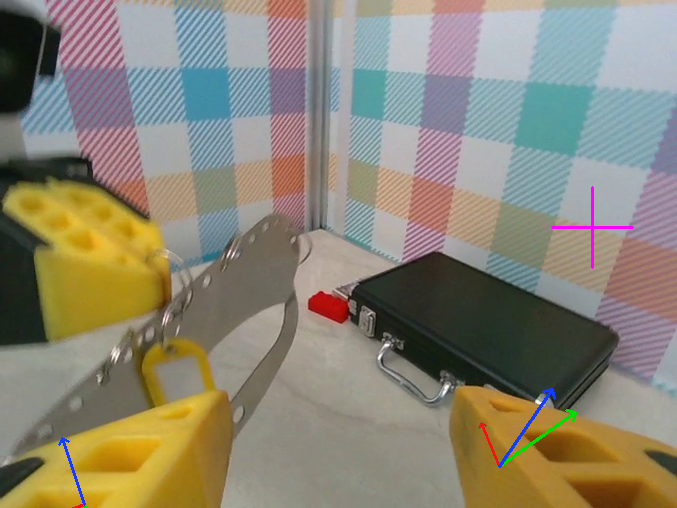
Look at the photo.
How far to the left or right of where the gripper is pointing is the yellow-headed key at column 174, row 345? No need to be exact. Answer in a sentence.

Laterally, the yellow-headed key at column 174, row 345 lies away from the gripper tips by 59 mm left.

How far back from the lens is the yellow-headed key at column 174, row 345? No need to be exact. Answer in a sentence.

The yellow-headed key at column 174, row 345 sits 149 mm from the camera.

